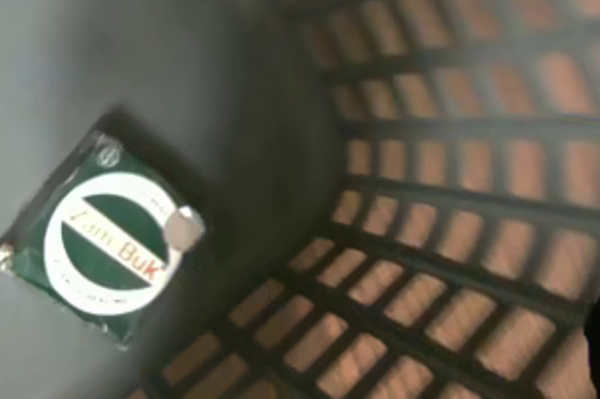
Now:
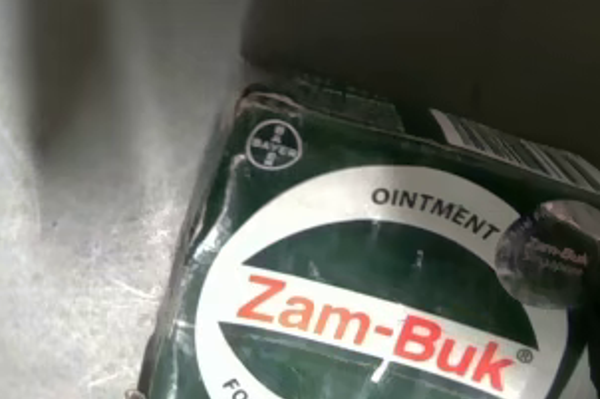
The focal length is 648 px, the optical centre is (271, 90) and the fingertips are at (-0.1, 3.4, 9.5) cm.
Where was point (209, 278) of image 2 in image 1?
[64, 199]
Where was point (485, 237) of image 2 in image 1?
[163, 215]
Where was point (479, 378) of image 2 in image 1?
[145, 273]
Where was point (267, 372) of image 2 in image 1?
[69, 249]
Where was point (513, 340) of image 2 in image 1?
[161, 260]
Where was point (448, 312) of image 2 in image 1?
[142, 243]
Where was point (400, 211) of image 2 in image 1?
[138, 197]
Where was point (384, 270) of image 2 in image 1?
[126, 219]
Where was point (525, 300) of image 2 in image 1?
[169, 245]
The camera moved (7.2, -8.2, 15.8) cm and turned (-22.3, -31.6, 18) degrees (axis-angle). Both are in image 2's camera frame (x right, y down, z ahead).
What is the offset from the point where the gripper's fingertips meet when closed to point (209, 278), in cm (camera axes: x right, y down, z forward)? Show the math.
Same point in image 1: (64, 199)
Lens distortion: small
With the camera's turn undone = (64, 199) rotated by (22.3, 31.6, -18) degrees = (432, -58)
Parallax in y = -58 - 278 = -336 px
Pixels from centre = -58 - 90 = -148 px
Depth = (focal length × move down - pixels from centre × move ahead) / parallax = (648 × (-8.2) - (-148) × 15.8) / (-336) = (-5313.6 - (-2338.4)) / (-336) = -2975.2 / (-336) = 8.9 cm
Right of the camera = (x - centre x) × depth / focal length = (209 - 271) × 8.9 / 648 = -0.9 cm
Down from the camera = (y - centre y) × depth / focal length = (278 - 90) × 8.9 / 648 = 2.6 cm
Offset = (right, down, depth) - fingertips = (-0.9, 2.6, 8.9) - (-0.1, 3.4, 9.5) = (-0.8, -0.8, -0.6) cm
Between the fingers? maybe
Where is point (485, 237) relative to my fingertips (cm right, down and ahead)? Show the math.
Same point in image 1: (163, 215)
Lens distortion: small
With the camera's turn undone = (163, 215) rotated by (22.3, 31.6, -18) degrees = (539, -75)
Parallax in y = -75 - 237 = -312 px
Pixels from centre = -75 - 90 = -165 px
Depth = (focal length × move down - pixels from centre × move ahead) / parallax = (648 × (-8.2) - (-165) × 15.8) / (-312) = (-5313.6 - (-2607)) / (-312) = -2706.6 / (-312) = 8.7 cm
Right of the camera = (x - centre x) × depth / focal length = (485 - 271) × 8.7 / 648 = 2.9 cm
Down from the camera = (y - centre y) × depth / focal length = (237 - 90) × 8.7 / 648 = 2.0 cm
Offset = (right, down, depth) - fingertips = (2.9, 2.0, 8.7) - (-0.1, 3.4, 9.5) = (3.0, -1.4, -0.8) cm
Between the fingers? maybe
